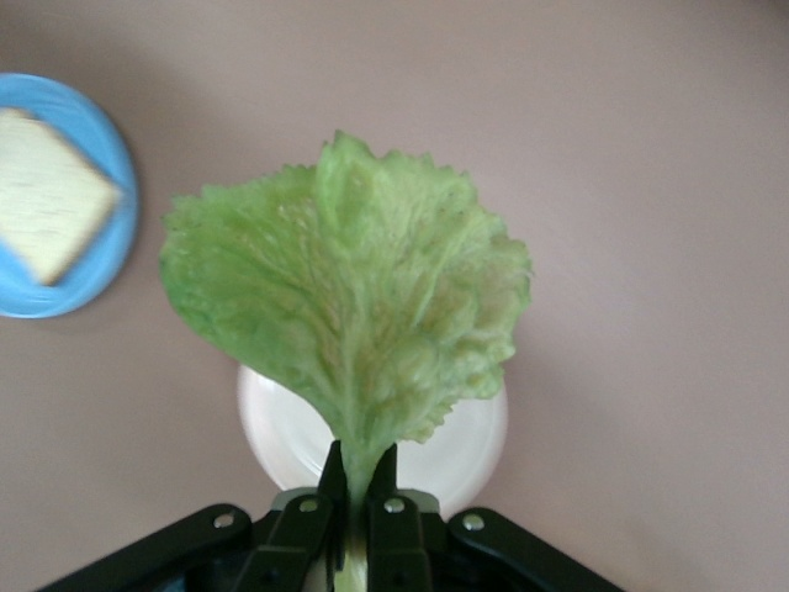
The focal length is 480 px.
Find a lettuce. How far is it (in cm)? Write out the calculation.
Pixel: (354, 276)
Endpoints: (266, 176), (454, 403)
Apparent span = sqrt((454 - 266)^2 + (403 - 176)^2) = 295 px
Real span: about 9.0 cm
Distance from the camera = focal length * real span / apparent span = 480 * 9.0 / 295 = 14.6 cm
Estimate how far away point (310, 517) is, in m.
0.112
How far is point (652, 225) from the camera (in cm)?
34.5
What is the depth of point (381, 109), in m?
0.369
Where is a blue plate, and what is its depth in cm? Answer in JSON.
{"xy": [56, 104], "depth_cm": 38.6}
